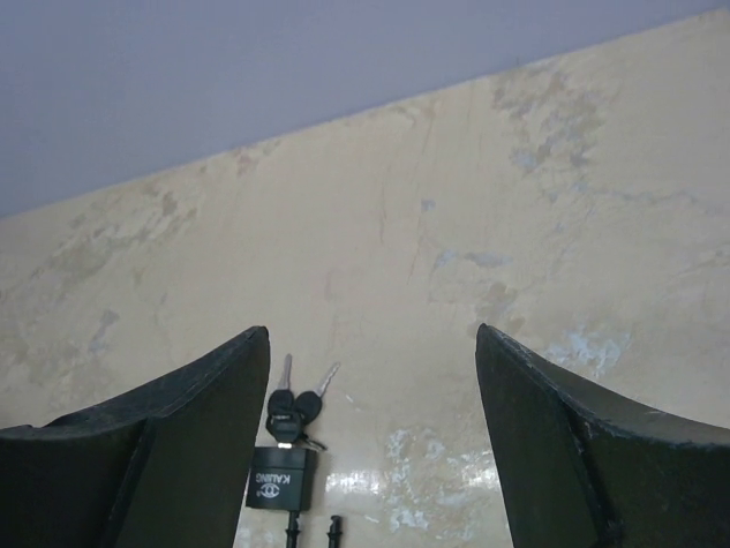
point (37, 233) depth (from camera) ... 73.0cm
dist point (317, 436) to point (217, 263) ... 25.8cm
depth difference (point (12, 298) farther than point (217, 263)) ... 11.5cm
